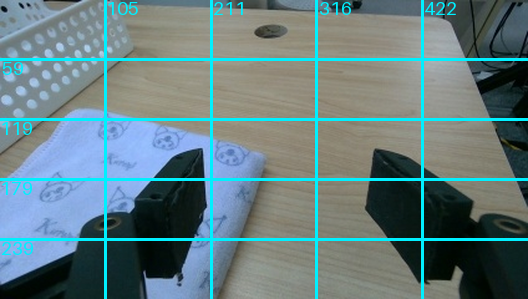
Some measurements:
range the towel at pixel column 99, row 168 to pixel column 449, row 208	208mm
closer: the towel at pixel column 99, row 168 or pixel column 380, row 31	the towel at pixel column 99, row 168
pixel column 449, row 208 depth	64mm
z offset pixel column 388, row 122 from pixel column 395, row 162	161mm
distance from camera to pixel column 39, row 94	272mm
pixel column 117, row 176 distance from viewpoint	188mm
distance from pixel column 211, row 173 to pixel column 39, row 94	223mm
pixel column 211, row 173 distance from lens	184mm
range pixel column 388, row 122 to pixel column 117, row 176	228mm
